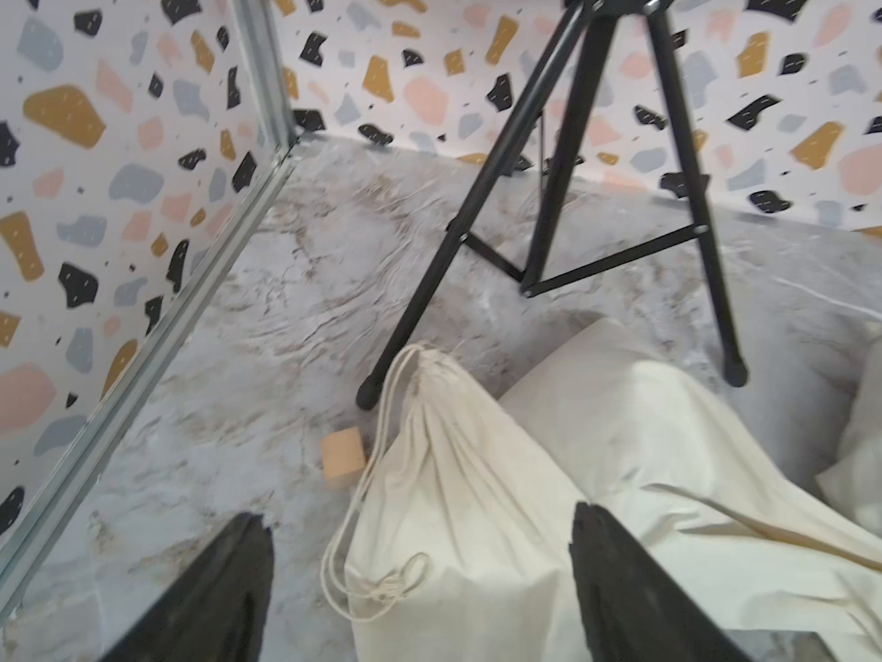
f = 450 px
How far left/right, up/down and in/out from the fingertips is the drawstring? -> 13mm to the left; 188mm down; 103mm forward.
Report the horizontal and vertical correction that brings the gripper in line with the bag at 459,574. -> 22mm to the right; 187mm down.
How far are the pincers' tips from the small wooden block? -> 253mm.
how far do I still have to push forward to be even with the bag at 459,574 -> 106mm.
